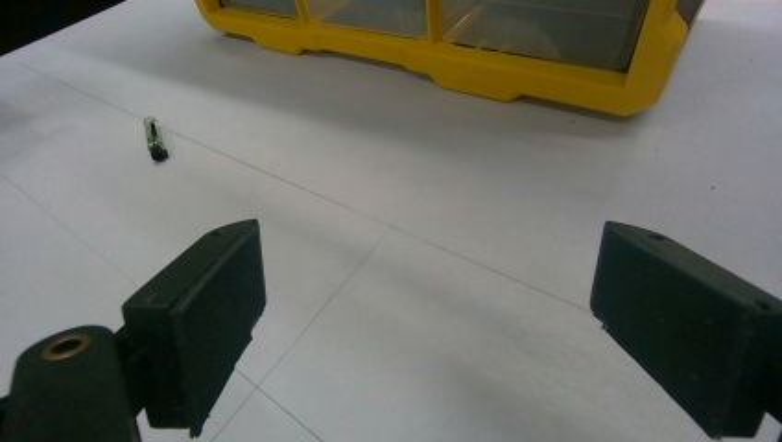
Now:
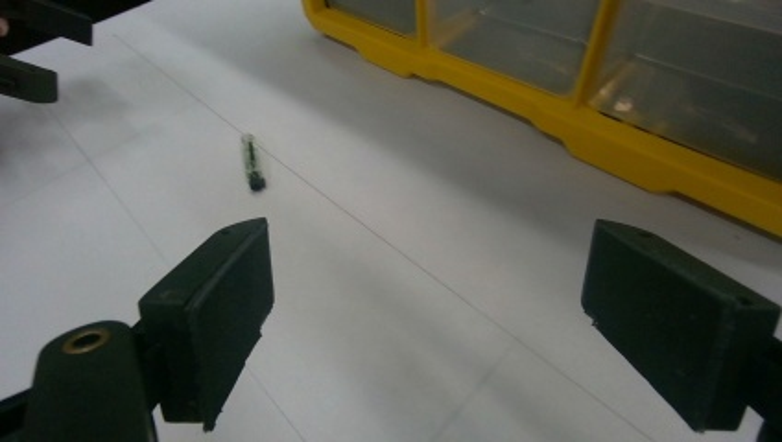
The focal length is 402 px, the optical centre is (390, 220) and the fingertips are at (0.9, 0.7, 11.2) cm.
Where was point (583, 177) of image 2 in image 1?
[453, 102]
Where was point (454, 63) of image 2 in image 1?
[333, 30]
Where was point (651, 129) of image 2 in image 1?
[499, 49]
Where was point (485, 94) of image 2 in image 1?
[364, 52]
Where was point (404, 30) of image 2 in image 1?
[289, 12]
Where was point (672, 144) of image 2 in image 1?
[516, 56]
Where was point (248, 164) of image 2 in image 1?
[149, 139]
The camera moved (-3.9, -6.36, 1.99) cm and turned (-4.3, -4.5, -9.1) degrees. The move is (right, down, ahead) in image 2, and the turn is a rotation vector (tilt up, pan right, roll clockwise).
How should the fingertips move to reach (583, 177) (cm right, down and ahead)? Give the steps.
Same point in image 1: (453, 102)
Lens distortion: small
Corrected for the turn = (453, 102) rotated by (4.3, 4.5, 9.1) degrees = (509, 81)
Disparity in y = 81 - 177 = -96 px
Pixels from centre = 81 - 220 = -139 px
Depth = (focal length * move down - pixels from centre * move ahead) / disparity = (402 * (-6.36) - (-139) * 1.99) / (-96) = (-2556.72 - (-276.61)) / (-96) = -2280.11 / (-96) = 23.8 cm
Right of the camera = (x - centre x) * depth / focal length = (583 - 390) * 23.8 / 402 = 11.4 cm
Down from the camera = (y - centre y) * depth / focal length = (177 - 220) * 23.8 / 402 = -2.5 cm
From the fingertips = (right, down, depth) - fingertips = (11.4, -2.5, 23.8) - (0.9, 0.7, 11.2) = (10.5, -3.2, 12.6) cm
Between the fingers? no
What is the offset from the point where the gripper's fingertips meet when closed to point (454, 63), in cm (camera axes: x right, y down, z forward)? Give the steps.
Same point in image 1: (333, 30)
Lens distortion: small
Corrected for the turn = (333, 30) rotated by (4.3, 4.5, 9.1) degrees = (397, -12)
Disparity in y = -12 - 63 = -75 px
Pixels from centre = -12 - 220 = -232 px
Depth = (focal length * move down - pixels from centre * move ahead) / disparity = (402 * (-6.36) - (-232) * 1.99) / (-75) = (-2556.72 - (-461.68)) / (-75) = -2095.04 / (-75) = 27.9 cm
Right of the camera = (x - centre x) * depth / focal length = (454 - 390) * 27.9 / 402 = 4.4 cm
Down from the camera = (y - centre y) * depth / focal length = (63 - 220) * 27.9 / 402 = -10.9 cm
From the fingertips = (right, down, depth) - fingertips = (4.4, -10.9, 27.9) - (0.9, 0.7, 11.2) = (3.5, -11.6, 16.7) cm
Between the fingers? no
